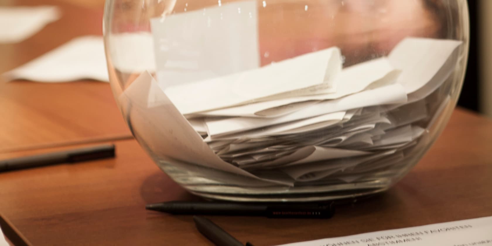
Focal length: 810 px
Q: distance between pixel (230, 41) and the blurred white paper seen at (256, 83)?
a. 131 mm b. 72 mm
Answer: b
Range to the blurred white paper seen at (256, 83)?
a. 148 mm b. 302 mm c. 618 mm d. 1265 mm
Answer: c
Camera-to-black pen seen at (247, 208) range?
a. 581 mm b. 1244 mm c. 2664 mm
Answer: a
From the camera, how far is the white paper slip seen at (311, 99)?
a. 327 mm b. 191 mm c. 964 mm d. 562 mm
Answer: d
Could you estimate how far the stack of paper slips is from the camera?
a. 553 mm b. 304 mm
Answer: a
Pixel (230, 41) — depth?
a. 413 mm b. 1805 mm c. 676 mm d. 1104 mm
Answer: c
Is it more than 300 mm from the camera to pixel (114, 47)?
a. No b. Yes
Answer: b
